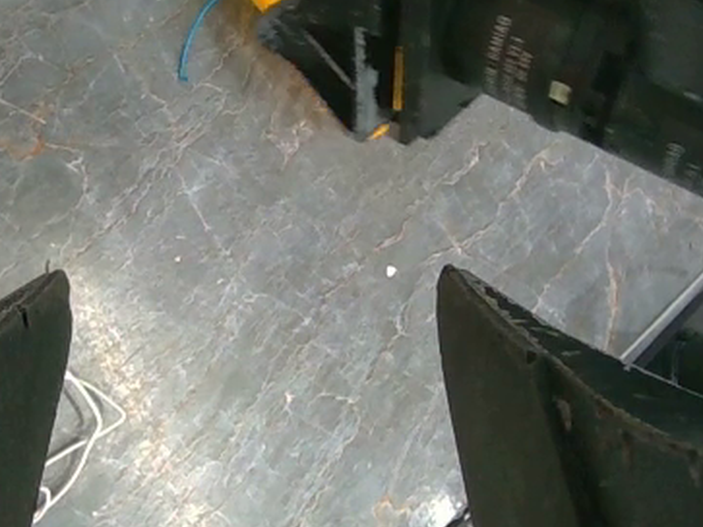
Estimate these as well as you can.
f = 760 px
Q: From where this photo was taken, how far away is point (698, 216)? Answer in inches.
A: 25.7 inches
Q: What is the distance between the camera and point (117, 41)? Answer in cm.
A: 35.7 centimetres
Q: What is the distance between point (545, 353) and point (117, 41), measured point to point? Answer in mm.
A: 315 millimetres
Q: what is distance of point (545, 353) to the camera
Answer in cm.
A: 10.2 centimetres
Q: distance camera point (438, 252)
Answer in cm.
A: 47.9 centimetres
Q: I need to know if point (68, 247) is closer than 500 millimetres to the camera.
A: yep
